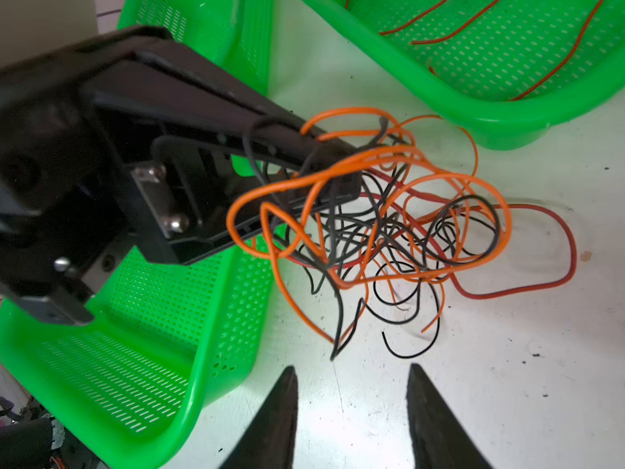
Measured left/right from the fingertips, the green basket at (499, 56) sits 14.8 cm right.
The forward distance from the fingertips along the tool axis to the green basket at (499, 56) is 23.5 cm.
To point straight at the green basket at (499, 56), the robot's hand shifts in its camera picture up.
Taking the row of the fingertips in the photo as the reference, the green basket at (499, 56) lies above it.
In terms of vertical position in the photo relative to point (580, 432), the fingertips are further up.
